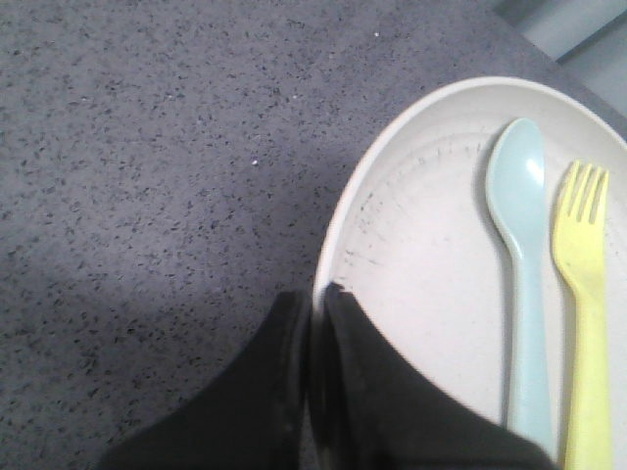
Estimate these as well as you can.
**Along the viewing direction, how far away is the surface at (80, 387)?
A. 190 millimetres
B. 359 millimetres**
A. 190 millimetres

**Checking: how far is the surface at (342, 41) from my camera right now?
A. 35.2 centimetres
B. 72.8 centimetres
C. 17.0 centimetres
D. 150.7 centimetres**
A. 35.2 centimetres

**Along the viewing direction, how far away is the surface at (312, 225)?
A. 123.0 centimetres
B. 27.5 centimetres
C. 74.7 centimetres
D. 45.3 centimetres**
B. 27.5 centimetres

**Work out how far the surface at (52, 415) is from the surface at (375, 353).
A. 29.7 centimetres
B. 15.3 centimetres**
B. 15.3 centimetres

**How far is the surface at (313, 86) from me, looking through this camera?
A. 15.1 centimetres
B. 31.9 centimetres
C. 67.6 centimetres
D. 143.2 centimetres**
B. 31.9 centimetres

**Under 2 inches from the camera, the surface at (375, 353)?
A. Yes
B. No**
B. No

